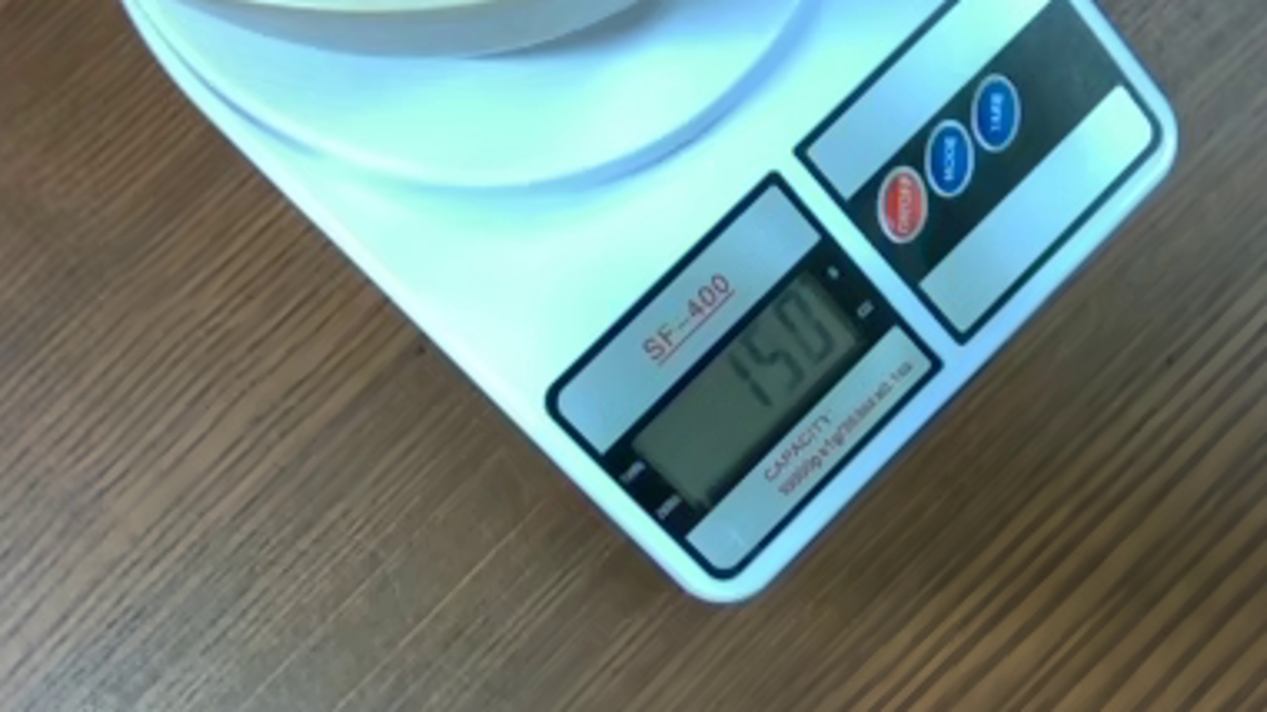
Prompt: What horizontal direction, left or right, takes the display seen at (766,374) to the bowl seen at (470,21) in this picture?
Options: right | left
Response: left

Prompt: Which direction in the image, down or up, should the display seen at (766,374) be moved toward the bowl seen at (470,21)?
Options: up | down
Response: up

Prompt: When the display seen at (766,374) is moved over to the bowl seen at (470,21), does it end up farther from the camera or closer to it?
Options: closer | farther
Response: closer

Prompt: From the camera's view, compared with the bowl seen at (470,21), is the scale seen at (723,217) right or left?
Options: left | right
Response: right

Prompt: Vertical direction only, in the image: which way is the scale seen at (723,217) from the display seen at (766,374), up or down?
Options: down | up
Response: up

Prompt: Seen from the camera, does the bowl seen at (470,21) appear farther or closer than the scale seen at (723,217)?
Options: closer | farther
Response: closer

